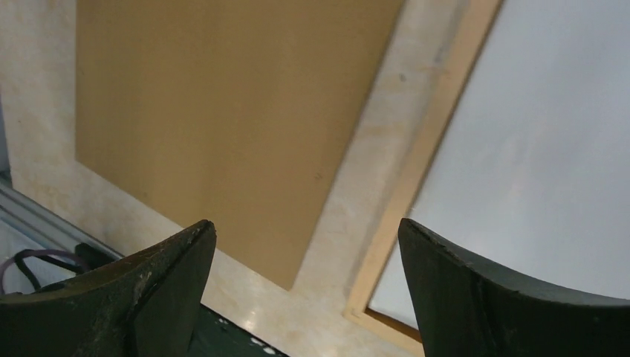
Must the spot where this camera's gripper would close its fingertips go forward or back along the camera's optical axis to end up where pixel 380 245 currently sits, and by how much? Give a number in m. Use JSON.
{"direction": "forward", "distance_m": 0.092}

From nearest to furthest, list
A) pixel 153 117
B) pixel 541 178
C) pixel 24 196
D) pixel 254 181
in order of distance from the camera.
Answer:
pixel 541 178 → pixel 254 181 → pixel 153 117 → pixel 24 196

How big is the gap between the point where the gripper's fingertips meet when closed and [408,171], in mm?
99

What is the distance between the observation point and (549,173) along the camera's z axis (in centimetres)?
19.8

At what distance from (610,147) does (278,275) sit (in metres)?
0.264

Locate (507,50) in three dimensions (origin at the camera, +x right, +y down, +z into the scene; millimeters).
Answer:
(115, -77, 190)

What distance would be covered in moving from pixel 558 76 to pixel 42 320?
242 mm

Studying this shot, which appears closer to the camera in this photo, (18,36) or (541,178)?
(541,178)

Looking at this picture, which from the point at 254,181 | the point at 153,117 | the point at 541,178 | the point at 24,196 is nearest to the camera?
the point at 541,178

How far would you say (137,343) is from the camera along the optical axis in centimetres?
8.2

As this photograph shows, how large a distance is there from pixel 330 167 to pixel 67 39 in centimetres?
31.7

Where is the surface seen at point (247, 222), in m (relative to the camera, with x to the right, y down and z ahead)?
(-0.064, 0.039, 0.305)

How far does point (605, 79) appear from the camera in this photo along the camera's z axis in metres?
0.176

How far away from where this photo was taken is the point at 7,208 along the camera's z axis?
0.482 metres

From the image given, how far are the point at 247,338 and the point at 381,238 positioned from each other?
0.212 meters

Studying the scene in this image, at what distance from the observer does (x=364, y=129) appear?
23.7cm

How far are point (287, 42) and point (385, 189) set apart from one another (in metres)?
0.133

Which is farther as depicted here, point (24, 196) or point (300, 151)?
point (24, 196)

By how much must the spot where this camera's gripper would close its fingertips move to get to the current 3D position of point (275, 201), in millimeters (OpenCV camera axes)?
(-31, -2, 136)

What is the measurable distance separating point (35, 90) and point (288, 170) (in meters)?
0.346

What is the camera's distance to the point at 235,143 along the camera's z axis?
28.5 centimetres

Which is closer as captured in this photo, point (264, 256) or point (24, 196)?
point (264, 256)

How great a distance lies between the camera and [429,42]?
0.205m

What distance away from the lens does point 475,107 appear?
20.4 cm

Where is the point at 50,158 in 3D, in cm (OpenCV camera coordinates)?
(-33.7, -2.9, 40.5)

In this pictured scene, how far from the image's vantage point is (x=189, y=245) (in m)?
0.115

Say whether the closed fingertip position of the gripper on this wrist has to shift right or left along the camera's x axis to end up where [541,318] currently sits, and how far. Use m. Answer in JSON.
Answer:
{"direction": "right", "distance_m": 0.045}
